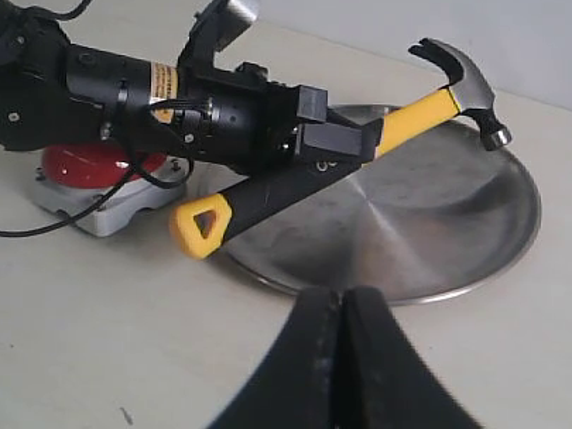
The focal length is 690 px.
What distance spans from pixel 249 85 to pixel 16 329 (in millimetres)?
208

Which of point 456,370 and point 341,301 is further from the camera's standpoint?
point 456,370

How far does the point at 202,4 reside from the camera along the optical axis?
87.9 centimetres

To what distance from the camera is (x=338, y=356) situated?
0.098m

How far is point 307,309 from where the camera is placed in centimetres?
10.7

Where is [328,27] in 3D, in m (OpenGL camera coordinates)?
(0.048, 0.214, -0.779)

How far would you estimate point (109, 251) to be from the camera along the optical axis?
1.669 ft

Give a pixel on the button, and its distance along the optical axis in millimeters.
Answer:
(85, 167), 494 millimeters

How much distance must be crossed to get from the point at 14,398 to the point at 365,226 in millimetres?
248

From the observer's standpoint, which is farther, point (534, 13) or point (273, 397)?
point (534, 13)

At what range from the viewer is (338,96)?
2.242 ft

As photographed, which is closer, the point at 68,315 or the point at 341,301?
the point at 341,301

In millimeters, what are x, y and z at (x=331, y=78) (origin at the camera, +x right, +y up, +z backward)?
(47, 142, -713)

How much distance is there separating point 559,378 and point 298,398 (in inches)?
14.64

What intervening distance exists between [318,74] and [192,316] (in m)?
0.351

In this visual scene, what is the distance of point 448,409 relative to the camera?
0.266ft

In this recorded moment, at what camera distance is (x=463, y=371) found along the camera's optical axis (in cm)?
41.8

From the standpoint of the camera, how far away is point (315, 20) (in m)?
0.784
